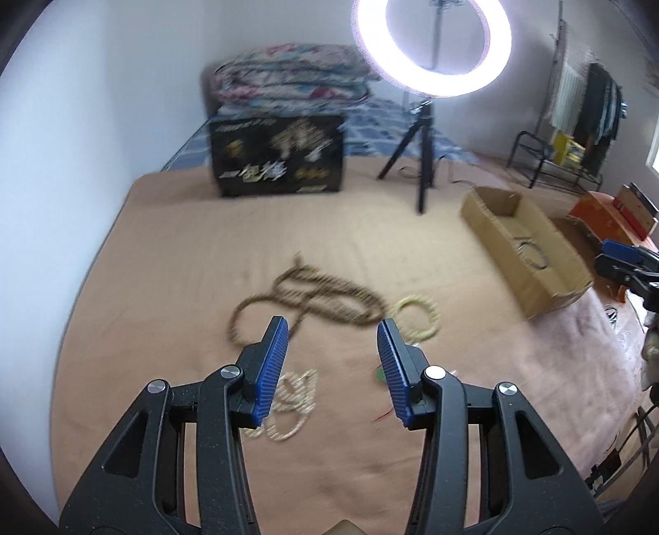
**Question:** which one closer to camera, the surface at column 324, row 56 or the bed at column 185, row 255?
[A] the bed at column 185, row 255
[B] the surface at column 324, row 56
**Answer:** A

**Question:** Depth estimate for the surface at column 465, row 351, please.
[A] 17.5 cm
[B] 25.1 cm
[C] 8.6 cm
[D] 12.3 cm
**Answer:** B

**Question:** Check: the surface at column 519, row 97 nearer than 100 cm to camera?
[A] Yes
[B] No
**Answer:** B

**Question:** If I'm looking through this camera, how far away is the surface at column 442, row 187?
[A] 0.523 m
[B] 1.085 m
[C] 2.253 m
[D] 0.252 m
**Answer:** A

